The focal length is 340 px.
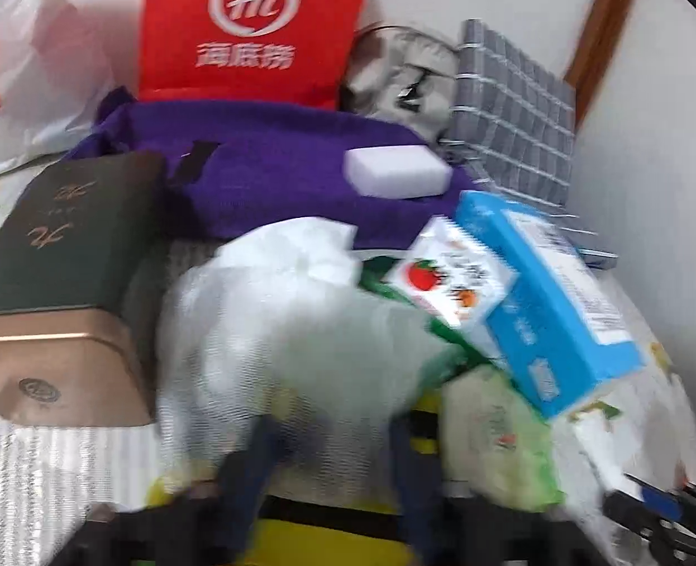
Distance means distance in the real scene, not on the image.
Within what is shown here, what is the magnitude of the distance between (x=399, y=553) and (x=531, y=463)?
5.8 centimetres

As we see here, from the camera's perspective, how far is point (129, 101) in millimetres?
277

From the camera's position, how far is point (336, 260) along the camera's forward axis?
0.489ft

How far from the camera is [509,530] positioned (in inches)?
2.21

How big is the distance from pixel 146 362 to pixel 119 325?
0.091 feet

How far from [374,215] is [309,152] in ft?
0.494

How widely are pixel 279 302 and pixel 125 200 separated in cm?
7.8

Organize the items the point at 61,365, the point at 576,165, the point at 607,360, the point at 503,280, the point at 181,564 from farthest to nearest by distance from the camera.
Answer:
the point at 576,165 > the point at 503,280 > the point at 607,360 > the point at 61,365 > the point at 181,564

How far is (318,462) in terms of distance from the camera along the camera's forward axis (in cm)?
10.3

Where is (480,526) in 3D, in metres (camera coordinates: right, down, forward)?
(0.030, 0.051, 0.057)

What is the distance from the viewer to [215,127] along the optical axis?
0.316 metres

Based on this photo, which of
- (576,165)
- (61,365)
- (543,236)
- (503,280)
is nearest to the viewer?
(61,365)

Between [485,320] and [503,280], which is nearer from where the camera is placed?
[503,280]

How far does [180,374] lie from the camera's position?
115mm

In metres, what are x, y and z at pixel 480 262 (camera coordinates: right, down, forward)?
(0.083, -0.015, 0.206)

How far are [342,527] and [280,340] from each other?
0.068 m

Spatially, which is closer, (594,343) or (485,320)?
(594,343)

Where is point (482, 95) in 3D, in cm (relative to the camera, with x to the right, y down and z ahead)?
(15.4, -22.0, 33.2)

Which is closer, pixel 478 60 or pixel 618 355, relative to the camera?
pixel 618 355

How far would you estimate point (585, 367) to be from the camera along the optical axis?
0.467ft

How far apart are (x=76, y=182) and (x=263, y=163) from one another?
0.186m

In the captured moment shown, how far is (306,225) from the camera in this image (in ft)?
0.540

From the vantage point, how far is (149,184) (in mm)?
133
